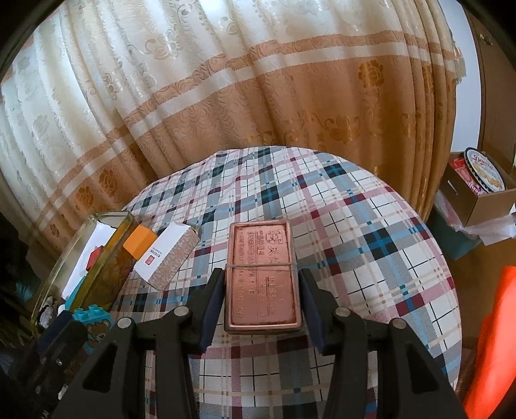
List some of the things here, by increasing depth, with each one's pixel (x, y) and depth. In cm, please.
1. white cardboard box: [158, 266], 17.5 cm
2. orange block: [142, 238], 20.0 cm
3. red block: [95, 255], 21.6 cm

